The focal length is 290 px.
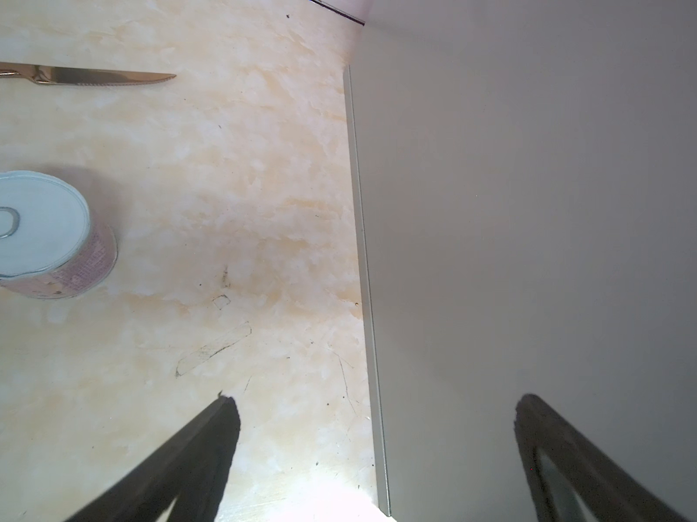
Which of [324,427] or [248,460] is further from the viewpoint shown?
[324,427]

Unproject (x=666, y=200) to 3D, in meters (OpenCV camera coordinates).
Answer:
(0.124, -0.022, 0.102)

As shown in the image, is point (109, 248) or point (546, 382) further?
point (109, 248)

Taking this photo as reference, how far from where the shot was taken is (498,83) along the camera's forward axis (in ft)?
0.565

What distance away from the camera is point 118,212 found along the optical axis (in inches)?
11.62

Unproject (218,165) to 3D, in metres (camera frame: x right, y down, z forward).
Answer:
(-0.145, -0.102, 0.342)

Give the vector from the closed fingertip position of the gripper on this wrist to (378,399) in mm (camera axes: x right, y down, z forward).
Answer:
(26, 89, 216)

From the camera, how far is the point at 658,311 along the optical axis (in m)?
0.105

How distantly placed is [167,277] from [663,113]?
0.356 meters

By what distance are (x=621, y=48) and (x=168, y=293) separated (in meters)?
0.354

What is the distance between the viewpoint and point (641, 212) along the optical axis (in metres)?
0.109

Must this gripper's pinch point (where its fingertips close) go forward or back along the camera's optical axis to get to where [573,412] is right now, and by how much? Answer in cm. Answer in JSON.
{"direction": "forward", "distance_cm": 3.9}

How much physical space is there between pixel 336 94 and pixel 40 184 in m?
0.345

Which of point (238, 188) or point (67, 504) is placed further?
point (238, 188)

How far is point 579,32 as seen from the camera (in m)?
0.129

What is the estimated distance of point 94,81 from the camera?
1.052 feet

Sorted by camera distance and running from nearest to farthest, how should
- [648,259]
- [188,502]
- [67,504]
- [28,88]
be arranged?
[188,502], [648,259], [67,504], [28,88]

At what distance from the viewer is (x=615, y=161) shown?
4.59 inches

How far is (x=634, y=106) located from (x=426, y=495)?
278 millimetres

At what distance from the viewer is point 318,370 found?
1.027 ft

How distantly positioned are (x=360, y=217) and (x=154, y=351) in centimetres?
24.5

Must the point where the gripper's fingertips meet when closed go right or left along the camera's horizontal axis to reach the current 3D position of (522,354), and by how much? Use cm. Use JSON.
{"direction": "right", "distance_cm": 9.3}

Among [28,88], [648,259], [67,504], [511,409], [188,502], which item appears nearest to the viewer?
[188,502]

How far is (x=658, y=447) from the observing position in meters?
0.106

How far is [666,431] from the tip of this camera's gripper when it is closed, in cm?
11.5

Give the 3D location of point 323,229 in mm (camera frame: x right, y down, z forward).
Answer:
(-28, -37, 363)
